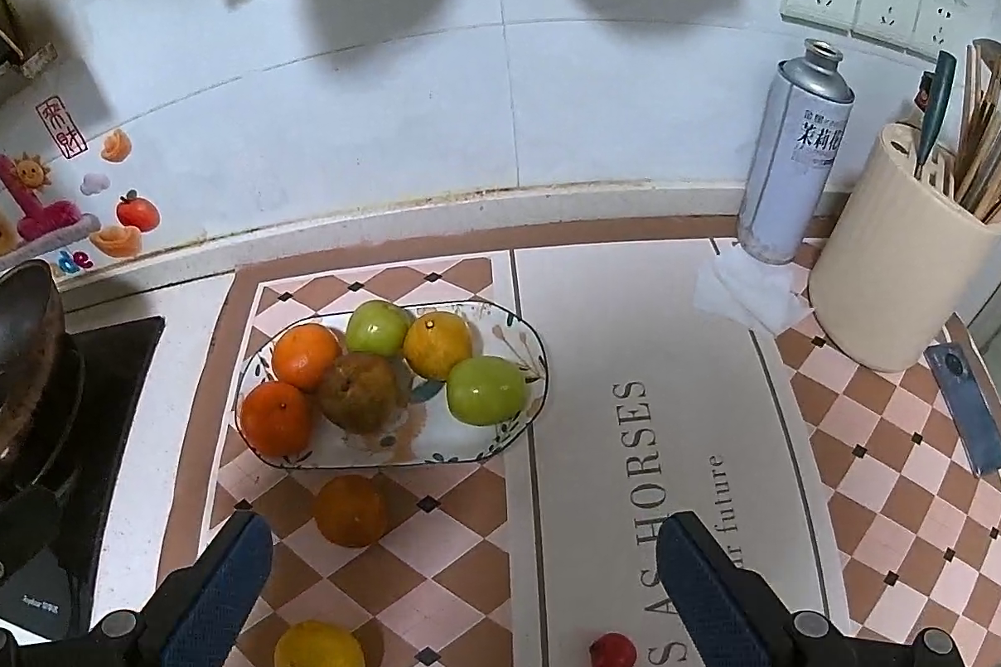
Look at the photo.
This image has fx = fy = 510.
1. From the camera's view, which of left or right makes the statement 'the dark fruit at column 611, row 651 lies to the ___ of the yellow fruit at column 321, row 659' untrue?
left
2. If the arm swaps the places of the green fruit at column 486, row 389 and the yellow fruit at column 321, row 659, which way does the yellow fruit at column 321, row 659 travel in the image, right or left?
right
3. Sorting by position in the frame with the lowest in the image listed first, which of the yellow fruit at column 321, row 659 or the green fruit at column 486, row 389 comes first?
the yellow fruit
